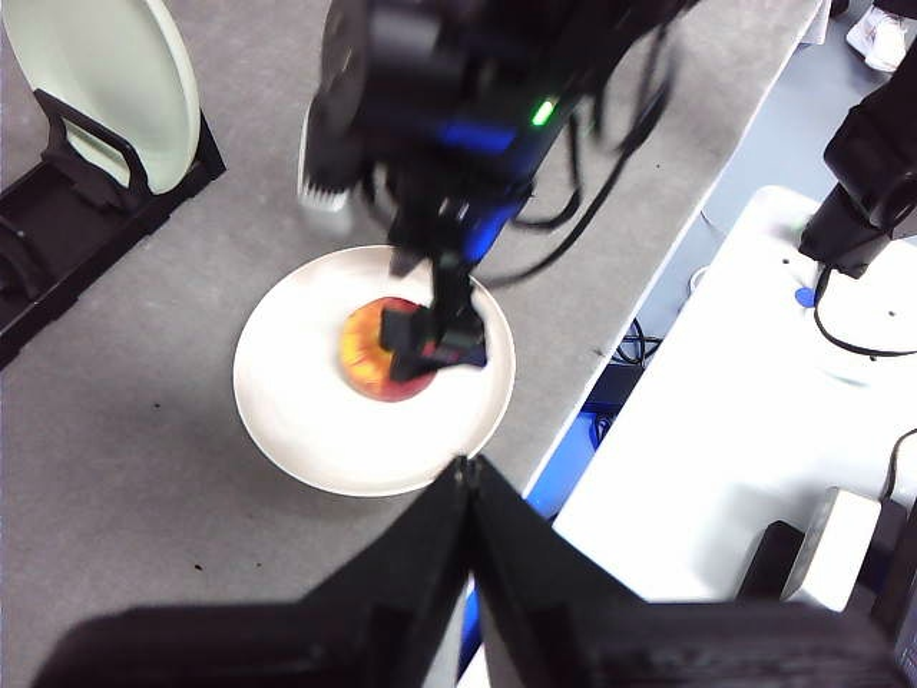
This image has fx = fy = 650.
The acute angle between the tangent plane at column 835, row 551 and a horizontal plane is 3°.
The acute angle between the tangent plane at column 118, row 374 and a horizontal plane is 0°.
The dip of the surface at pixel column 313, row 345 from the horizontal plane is 5°.
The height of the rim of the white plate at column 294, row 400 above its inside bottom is 15mm.
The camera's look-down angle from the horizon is 63°.
